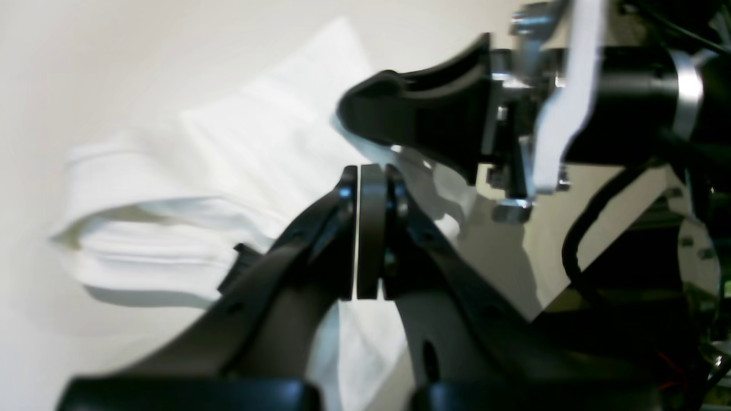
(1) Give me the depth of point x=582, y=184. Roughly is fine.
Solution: 0.38m
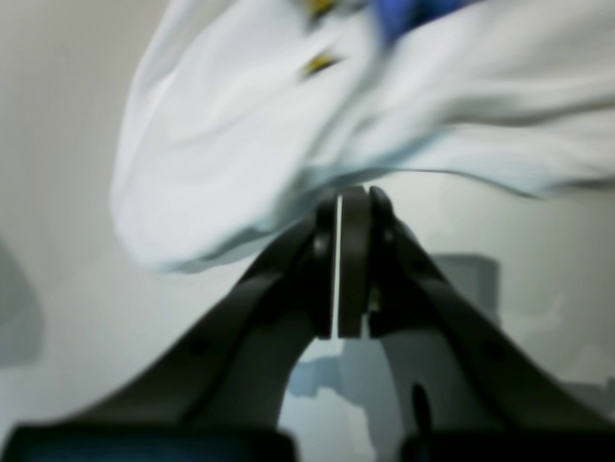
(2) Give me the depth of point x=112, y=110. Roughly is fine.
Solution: 0.25m
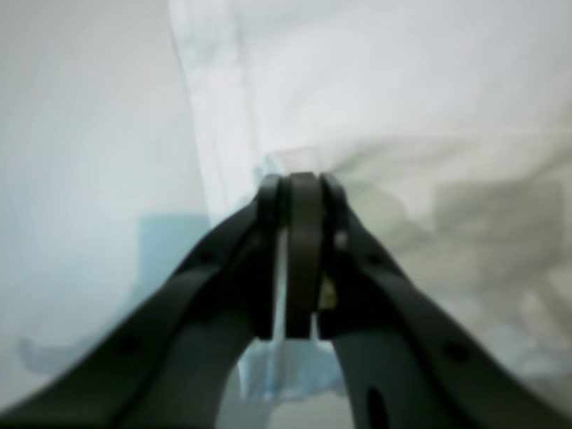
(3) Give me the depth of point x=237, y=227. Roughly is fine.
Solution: 0.10m
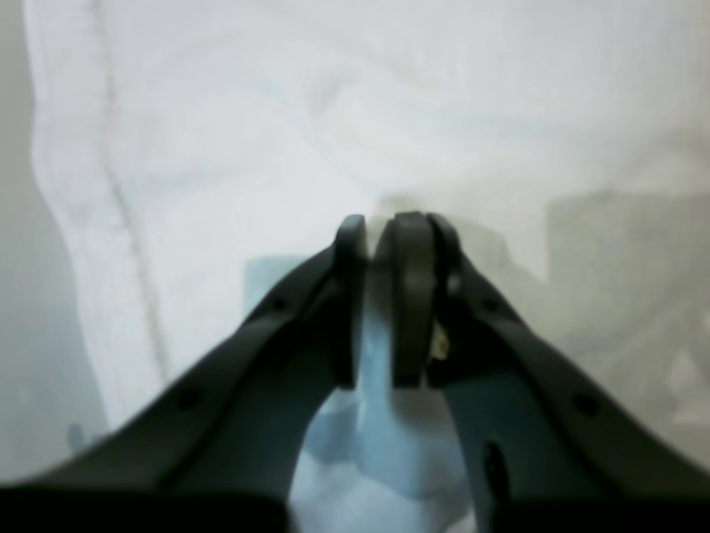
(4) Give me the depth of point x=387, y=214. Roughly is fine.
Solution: 0.13m
